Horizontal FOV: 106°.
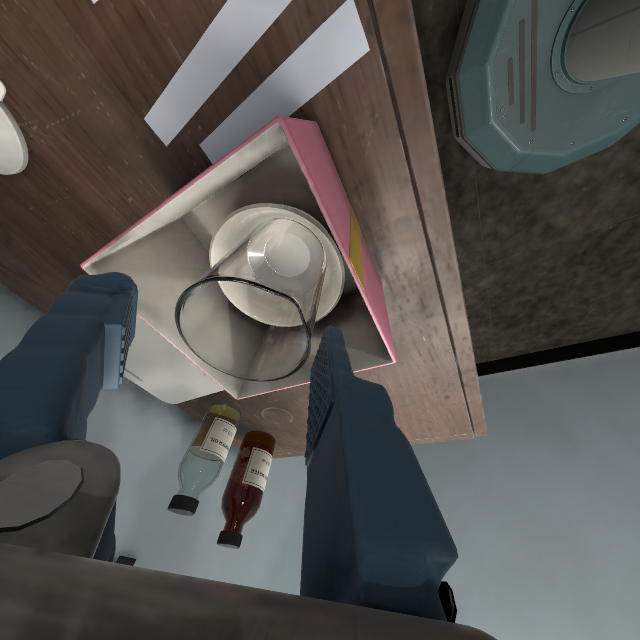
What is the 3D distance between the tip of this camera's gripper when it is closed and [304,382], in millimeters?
39

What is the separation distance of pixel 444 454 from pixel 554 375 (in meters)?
0.676

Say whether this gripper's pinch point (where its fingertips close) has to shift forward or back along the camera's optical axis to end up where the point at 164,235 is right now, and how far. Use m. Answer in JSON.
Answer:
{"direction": "forward", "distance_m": 0.034}

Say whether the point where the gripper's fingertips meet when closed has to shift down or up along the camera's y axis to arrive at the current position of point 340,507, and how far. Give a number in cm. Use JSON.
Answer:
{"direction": "down", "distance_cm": 2.1}

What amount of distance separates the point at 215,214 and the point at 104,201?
3.88 inches

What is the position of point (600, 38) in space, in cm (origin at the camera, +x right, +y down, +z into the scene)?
(51.1, -51.3, 43.3)

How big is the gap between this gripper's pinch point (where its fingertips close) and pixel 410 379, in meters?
0.205

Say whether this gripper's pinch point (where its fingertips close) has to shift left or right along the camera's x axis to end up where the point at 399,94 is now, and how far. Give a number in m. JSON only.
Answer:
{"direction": "right", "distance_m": 0.049}

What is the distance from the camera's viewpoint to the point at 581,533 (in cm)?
80.3

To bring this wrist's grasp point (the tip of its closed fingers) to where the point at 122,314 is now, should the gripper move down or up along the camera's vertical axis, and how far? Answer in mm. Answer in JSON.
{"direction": "up", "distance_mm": 19}

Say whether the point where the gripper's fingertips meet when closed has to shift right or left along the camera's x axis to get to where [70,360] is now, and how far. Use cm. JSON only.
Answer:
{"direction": "left", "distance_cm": 5.9}

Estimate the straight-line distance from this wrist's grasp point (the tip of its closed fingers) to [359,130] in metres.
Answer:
0.142

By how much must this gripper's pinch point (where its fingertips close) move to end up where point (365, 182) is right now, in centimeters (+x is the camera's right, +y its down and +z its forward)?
(3.5, -11.6, 2.8)

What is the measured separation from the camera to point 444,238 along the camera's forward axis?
19.1 cm

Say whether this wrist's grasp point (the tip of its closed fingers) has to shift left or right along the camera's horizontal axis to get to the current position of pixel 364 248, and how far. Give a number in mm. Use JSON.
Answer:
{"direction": "right", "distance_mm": 35}

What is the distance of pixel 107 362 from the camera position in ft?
0.272

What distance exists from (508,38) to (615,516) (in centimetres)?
142.2

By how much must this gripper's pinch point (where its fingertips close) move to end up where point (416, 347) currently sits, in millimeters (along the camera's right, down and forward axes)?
(110, 14, 123)

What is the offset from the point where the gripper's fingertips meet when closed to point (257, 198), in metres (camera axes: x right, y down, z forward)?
(-0.046, -0.110, 0.039)

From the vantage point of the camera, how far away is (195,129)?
0.163 metres
